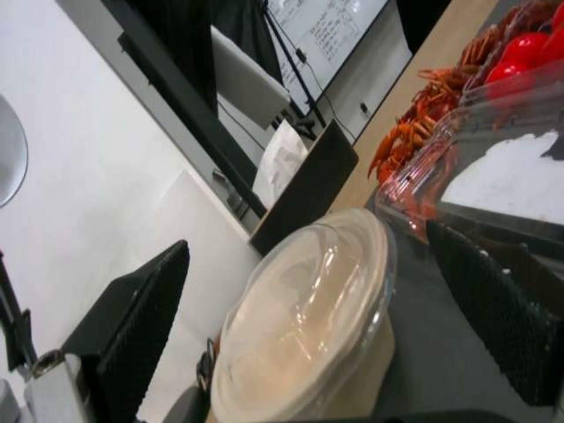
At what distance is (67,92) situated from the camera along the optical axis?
525mm

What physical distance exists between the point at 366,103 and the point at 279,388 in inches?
114.95

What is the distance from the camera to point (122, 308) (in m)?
0.08

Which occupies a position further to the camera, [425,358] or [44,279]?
[44,279]

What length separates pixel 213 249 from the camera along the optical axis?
541 mm

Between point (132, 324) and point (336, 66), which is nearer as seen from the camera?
point (132, 324)

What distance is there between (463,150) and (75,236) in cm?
61.8

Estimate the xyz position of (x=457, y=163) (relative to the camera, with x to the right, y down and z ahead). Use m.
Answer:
(0.135, -0.029, 0.217)

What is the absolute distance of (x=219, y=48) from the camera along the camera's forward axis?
1.08 meters

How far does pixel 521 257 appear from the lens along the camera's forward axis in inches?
3.23

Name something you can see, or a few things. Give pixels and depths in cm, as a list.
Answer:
- bowl (305,318): 15.1 cm

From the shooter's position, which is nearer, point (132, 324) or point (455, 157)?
point (132, 324)

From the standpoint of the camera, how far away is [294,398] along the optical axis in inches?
5.06

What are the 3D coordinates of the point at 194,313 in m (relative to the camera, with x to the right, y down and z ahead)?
(-0.164, 0.142, 0.541)

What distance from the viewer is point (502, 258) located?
0.271 feet

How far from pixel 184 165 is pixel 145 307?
1.698 feet

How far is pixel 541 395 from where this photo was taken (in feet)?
0.22

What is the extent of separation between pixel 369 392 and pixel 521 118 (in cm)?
16.7
